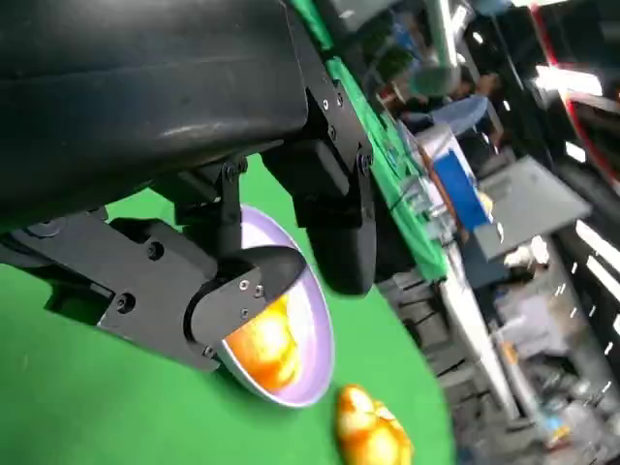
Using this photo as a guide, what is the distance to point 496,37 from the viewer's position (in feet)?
14.413

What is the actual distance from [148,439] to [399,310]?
84.41 inches

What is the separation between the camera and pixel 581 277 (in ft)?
12.910

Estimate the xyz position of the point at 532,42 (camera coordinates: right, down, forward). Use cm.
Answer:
(248.7, -220.9, 432.1)

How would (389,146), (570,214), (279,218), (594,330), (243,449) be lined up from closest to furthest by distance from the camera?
(243,449), (279,218), (389,146), (570,214), (594,330)

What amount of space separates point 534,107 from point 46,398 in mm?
5398

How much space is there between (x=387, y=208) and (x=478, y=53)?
4430mm

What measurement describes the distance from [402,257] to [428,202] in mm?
172

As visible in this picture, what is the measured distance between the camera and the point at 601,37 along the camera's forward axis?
3.696 metres

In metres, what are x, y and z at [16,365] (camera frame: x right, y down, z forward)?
(-0.141, 0.063, 0.179)

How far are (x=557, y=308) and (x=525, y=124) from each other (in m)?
2.227

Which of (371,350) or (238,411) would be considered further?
(371,350)

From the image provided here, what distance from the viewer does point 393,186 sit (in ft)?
3.209

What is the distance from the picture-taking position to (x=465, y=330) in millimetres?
1327

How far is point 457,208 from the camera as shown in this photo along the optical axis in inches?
44.17

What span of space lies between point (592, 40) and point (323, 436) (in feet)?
16.158

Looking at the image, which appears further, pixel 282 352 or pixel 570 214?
pixel 570 214

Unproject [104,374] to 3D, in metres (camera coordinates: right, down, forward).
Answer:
(-0.118, 0.079, 0.212)

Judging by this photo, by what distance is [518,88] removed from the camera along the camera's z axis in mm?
4514

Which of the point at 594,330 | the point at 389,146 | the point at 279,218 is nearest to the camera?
the point at 279,218

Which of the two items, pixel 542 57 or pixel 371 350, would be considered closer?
pixel 371 350

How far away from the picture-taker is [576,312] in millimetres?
3955

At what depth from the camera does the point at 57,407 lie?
185 millimetres
